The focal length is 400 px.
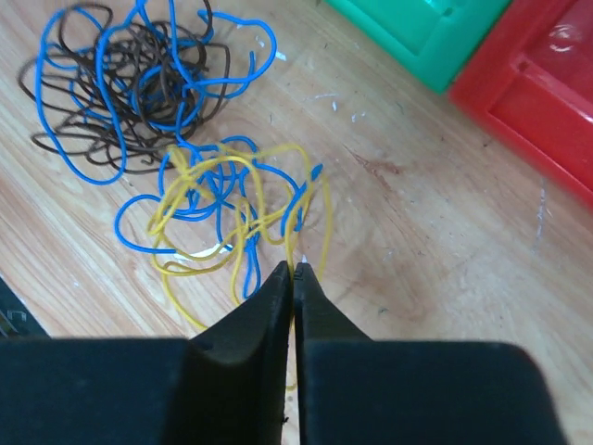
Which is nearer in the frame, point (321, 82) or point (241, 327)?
point (241, 327)

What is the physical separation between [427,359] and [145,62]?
20.5 cm

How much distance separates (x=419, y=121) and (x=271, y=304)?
11.8cm

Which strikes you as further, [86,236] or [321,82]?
[86,236]

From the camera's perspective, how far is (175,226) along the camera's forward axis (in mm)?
215

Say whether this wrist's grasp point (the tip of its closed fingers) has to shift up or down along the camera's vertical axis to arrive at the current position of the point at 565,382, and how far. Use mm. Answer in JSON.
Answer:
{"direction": "down", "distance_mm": 49}

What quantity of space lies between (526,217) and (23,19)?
29.5 centimetres

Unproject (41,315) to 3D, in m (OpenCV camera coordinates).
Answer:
(-0.154, 0.056, 0.245)

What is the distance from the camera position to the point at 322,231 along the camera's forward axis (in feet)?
0.628

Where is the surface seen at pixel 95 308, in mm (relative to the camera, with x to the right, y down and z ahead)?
(-115, 49, 233)

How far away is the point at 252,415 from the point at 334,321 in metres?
0.036

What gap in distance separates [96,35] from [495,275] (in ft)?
0.795

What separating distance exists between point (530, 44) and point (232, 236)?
5.86 inches

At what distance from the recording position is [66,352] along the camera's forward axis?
0.034 m

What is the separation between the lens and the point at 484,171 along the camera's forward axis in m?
0.169

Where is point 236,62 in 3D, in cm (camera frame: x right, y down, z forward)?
(-3.0, -8.1, 20.1)

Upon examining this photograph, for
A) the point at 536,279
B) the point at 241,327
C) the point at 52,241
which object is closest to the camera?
the point at 241,327

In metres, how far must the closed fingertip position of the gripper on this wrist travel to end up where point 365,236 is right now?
0.050

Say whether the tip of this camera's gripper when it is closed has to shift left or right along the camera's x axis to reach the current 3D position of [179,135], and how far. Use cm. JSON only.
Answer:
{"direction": "left", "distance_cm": 5.9}

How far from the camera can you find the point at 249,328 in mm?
84

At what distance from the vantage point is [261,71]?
7.64 inches

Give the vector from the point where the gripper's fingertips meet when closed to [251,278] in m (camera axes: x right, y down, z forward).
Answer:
(-0.022, 0.010, 0.054)

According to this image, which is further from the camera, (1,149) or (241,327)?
(1,149)

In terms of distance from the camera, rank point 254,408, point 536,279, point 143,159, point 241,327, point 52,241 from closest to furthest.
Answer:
point 254,408, point 241,327, point 536,279, point 143,159, point 52,241

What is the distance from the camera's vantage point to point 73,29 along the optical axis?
230 millimetres

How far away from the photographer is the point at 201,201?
207mm

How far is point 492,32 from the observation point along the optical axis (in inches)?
4.71
